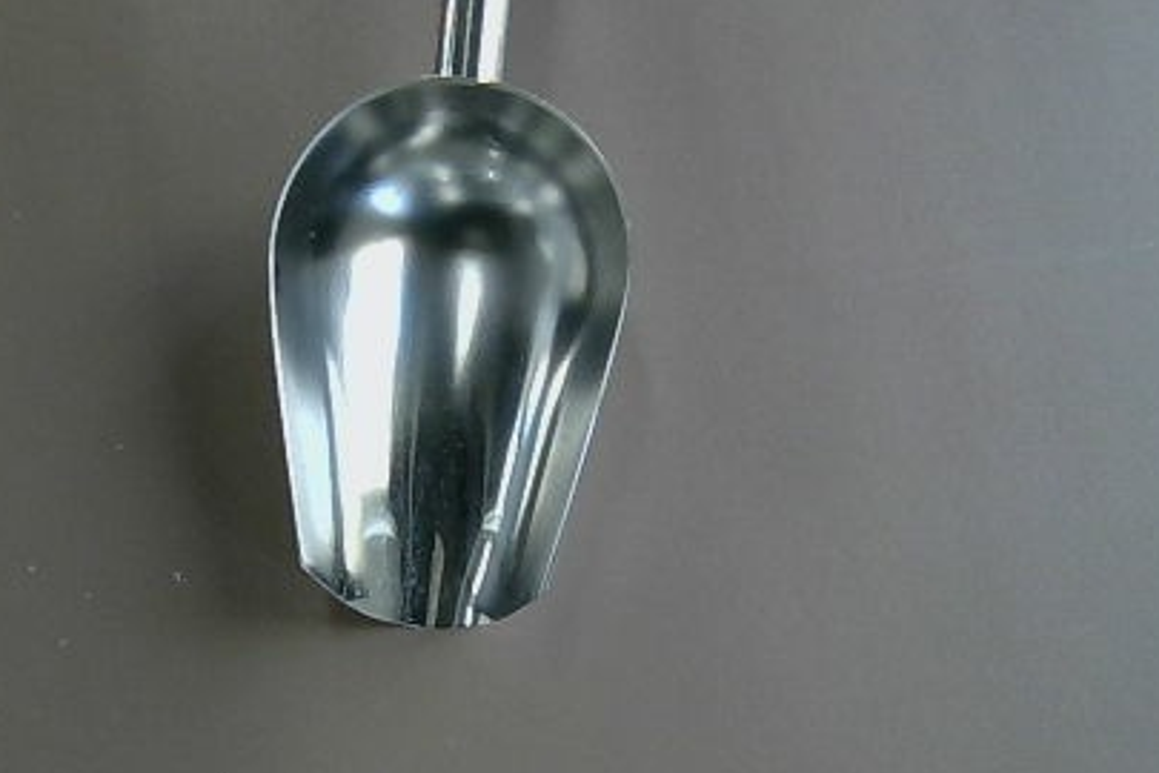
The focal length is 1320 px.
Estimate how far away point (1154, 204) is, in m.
0.392
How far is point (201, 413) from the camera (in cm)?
39.2
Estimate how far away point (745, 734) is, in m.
0.380
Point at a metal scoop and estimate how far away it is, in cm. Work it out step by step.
Pixel: (450, 230)
Edge pixels: (273, 253), (625, 253)
Span in pixels = 625 − 273 = 352 px
True span ≈ 9.5 cm
Depth = focal length × true span / span in pixels = 1320 × 9.5 / 352 = 35.6 cm
